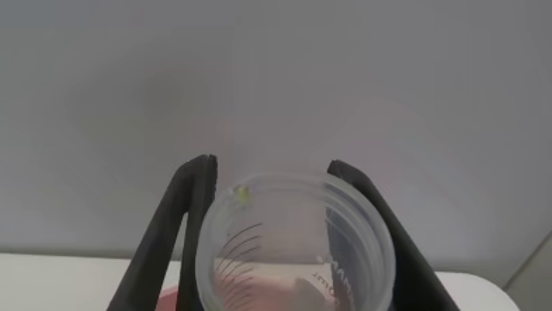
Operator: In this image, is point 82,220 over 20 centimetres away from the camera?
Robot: Yes
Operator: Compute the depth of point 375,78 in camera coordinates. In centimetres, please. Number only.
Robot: 21.0
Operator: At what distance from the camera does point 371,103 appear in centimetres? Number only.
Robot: 21.9
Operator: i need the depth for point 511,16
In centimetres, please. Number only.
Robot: 19.5
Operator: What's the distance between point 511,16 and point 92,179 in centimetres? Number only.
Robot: 21.1
